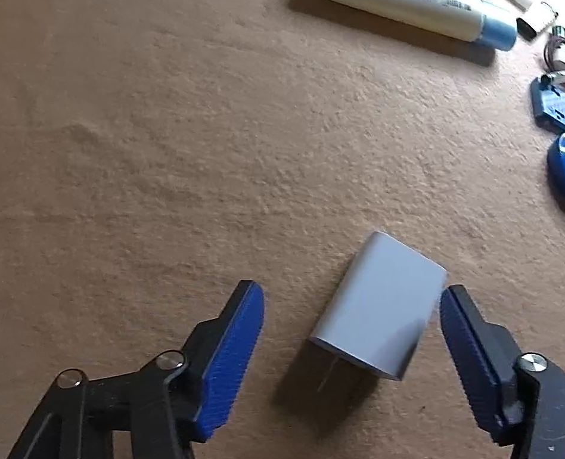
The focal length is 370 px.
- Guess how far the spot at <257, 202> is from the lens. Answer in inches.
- approx. 6.1 in
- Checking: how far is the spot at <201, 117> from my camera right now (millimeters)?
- approx. 165 mm
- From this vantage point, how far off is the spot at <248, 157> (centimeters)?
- approx. 16.1 cm
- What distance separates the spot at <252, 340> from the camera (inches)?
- approx. 4.3 in
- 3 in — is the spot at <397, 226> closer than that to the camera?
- no
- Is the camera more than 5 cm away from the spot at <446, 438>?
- yes
